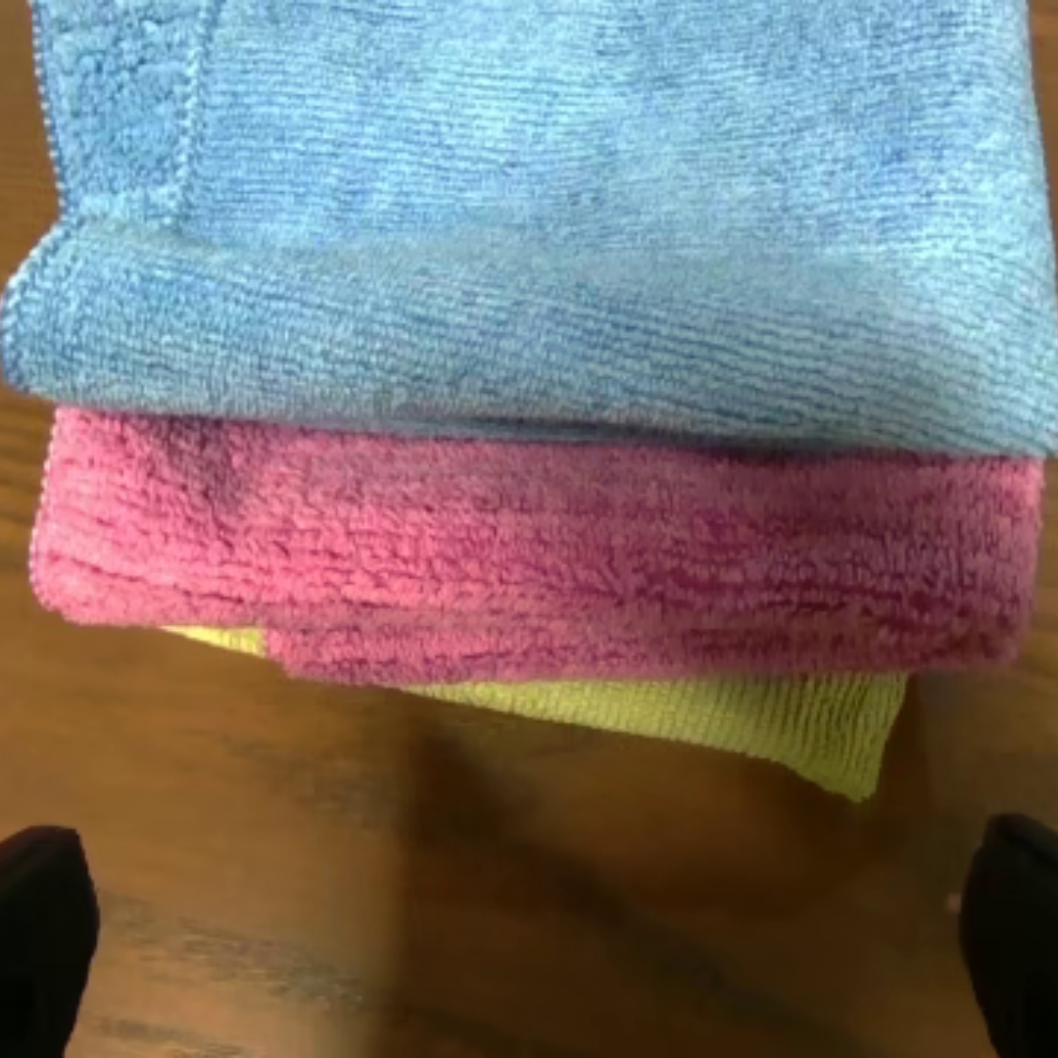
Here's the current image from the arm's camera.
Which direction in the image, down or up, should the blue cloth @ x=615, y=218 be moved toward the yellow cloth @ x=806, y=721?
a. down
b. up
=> a
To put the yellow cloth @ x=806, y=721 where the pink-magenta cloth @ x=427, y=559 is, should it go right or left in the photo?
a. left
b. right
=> a
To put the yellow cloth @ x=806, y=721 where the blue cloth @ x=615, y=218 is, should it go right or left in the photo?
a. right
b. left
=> b
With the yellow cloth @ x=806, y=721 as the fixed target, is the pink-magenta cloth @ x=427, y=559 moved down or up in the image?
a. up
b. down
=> b
